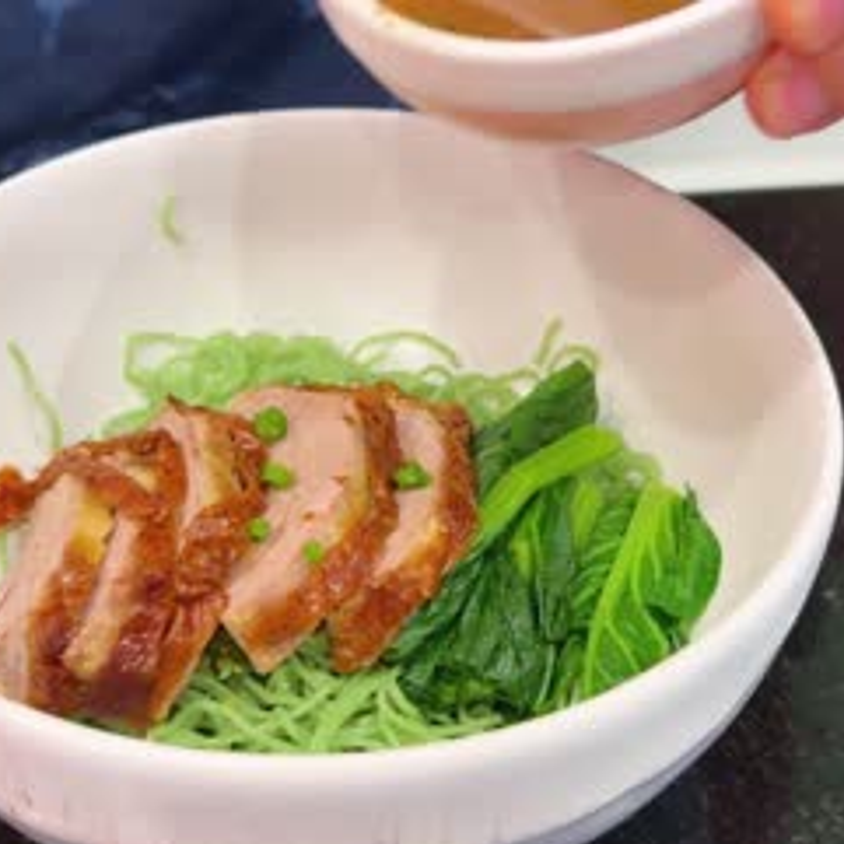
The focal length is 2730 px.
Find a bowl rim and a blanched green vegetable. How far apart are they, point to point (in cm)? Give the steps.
Bowl rim: at (285, 772), depth ~ 45.7 cm
Blanched green vegetable: at (649, 590), depth ~ 54.5 cm
Offset across the image ~ 7.3 cm
Depth offset = 54.5 - 45.7 = 8.8 cm
Distance = sqrt(offset across the image**2 + depth offset**2) = sqrt(7.3**2 + 8.8**2) = 11.4 cm
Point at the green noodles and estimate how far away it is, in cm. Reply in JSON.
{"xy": [309, 674], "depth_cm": 55.0}
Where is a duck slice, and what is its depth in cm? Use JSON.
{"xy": [169, 576], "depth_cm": 54.0}
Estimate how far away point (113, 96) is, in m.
0.694
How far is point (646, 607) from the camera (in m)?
0.544
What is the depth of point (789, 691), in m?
0.571
